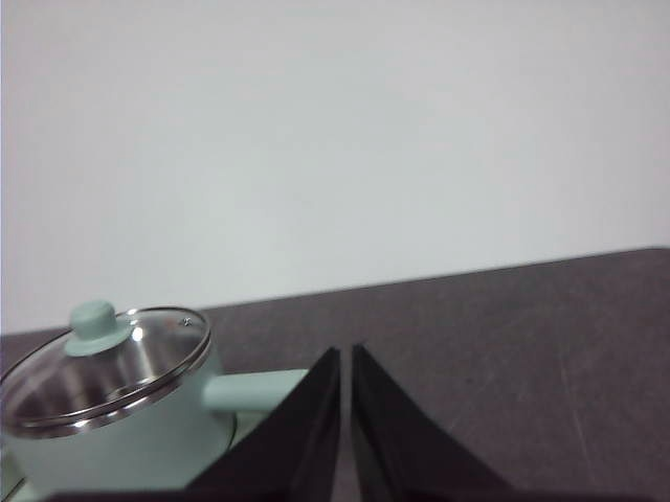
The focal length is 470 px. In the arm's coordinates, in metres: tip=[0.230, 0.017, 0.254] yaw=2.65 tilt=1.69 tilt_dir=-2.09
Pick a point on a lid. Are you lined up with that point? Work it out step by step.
Lid: pixel (110, 366)
Where the gripper would land if it went straight down: below the image
Offset right in the image ≈ -0.182 m
Offset up in the image ≈ 0.194 m
Image right, in the arm's axes = (cos(yaw), sin(yaw)) = (cos(2.65), sin(2.65)) = (-0.882, 0.472)
Image up, in the arm's axes = (-sin(yaw), cos(yaw)) = (-0.472, -0.882)
Move = offset right × image right + offset up × image up = -0.182 × (-0.882, 0.472) + 0.194 × (-0.472, -0.882) = (0.069, -0.257) m
Target = tip + move = (0.230, 0.017) + (0.069, -0.257) = (0.299, -0.240) m
Distance to move = √(0.069² + (-0.257)²) = 0.266 m
Lined up (within 0.02 m)? 0.266 ≥ 0.02, so no
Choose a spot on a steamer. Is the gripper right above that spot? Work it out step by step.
Steamer: pixel (116, 440)
Where the gripper would land if it went straight down: below the image
Offset right in the image ≈ -0.173 m
Offset up in the image ≈ 0.157 m
Image right, in the arm's axes = (cos(yaw), sin(yaw)) = (cos(2.65), sin(2.65)) = (-0.882, 0.472)
Image up, in the arm's axes = (-sin(yaw), cos(yaw)) = (-0.472, -0.882)
Move = offset right × image right + offset up × image up = -0.173 × (-0.882, 0.472) + 0.157 × (-0.472, -0.882) = (0.078, -0.220) m
Target = tip + move = (0.230, 0.017) + (0.078, -0.220) = (0.308, -0.203) m
Distance to move = √(0.078² + (-0.220)²) = 0.233 m
Lined up (within 0.02 m)? 0.233 ≥ 0.02, so no
